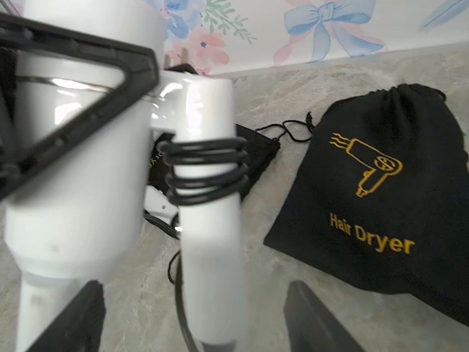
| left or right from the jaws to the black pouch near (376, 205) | Right. |
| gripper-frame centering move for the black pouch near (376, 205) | Right 17.9 cm; down 10.0 cm. |
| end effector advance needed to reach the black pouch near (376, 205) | 16.6 cm. |
